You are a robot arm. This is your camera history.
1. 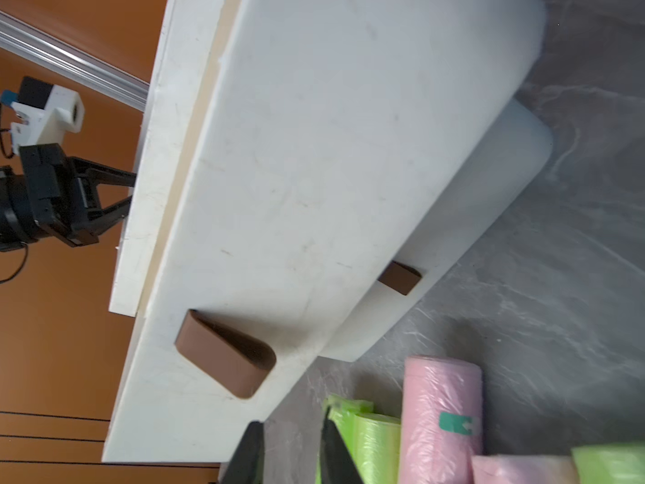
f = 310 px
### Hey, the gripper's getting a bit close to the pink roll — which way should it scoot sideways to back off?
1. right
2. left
2. left

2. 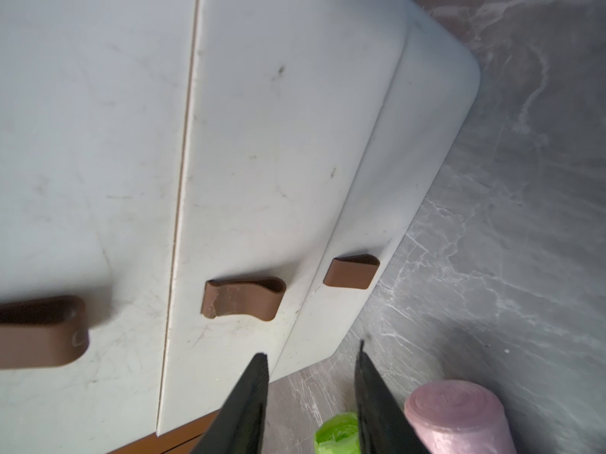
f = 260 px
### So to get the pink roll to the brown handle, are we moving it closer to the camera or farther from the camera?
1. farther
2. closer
2. closer

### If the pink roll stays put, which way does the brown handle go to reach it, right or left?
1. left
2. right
2. right

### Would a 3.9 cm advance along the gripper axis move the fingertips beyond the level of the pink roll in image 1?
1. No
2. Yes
1. No

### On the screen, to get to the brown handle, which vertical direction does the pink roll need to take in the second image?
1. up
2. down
1. up

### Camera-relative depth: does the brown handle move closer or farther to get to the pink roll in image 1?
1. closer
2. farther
2. farther

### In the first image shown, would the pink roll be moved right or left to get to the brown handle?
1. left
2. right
1. left

